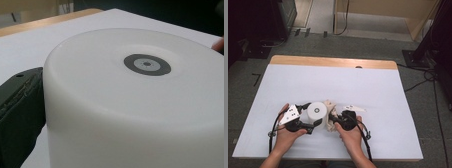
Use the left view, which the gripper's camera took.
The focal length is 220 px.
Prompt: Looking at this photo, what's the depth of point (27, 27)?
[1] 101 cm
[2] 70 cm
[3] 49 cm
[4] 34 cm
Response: [3]

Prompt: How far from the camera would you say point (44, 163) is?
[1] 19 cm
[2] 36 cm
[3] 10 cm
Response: [1]

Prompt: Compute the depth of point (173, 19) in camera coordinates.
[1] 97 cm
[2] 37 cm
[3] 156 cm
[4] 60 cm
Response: [1]

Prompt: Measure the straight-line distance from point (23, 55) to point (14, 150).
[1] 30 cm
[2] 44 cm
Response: [1]

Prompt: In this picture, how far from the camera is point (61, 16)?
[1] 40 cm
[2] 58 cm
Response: [2]

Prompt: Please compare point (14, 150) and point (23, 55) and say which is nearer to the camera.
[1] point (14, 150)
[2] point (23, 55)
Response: [1]

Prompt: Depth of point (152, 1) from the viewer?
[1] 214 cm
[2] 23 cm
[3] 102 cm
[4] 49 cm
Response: [3]

